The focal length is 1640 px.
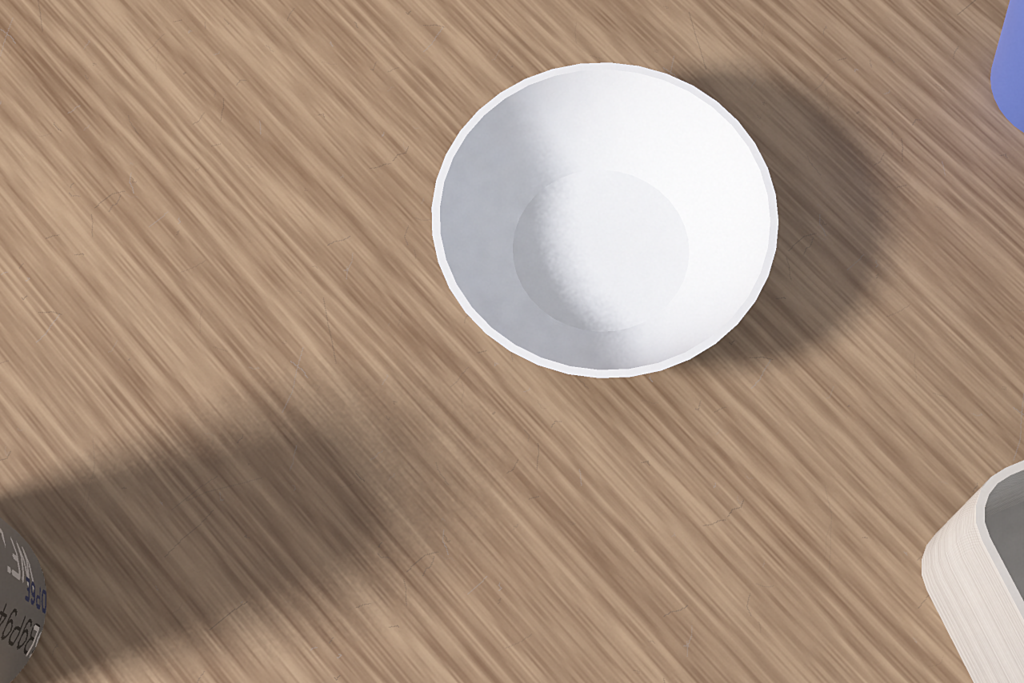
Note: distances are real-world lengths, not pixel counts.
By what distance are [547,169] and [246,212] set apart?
11.9 centimetres

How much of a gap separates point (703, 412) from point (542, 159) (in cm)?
11.7

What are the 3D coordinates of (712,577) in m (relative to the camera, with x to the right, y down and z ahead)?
(0.072, 0.085, 0.587)

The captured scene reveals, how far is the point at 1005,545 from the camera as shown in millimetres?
587

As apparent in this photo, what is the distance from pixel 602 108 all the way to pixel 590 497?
150mm

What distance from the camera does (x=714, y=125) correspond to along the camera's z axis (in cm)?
61.6

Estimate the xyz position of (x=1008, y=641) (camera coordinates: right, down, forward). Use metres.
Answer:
(0.159, 0.096, 0.525)

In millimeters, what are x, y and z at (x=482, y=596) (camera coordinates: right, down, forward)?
(-10, 91, 585)

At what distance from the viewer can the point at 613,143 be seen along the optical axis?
2.088 feet

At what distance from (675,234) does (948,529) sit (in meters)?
0.15

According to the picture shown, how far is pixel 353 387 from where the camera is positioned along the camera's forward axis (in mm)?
613

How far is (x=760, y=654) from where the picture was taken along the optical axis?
577mm

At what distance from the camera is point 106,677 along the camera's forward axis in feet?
1.89

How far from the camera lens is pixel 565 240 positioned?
0.63m

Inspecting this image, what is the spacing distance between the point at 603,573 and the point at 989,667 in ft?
0.45

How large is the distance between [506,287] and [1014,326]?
19.3 cm

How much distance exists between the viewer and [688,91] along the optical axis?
2.020 feet

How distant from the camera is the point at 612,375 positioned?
576 millimetres
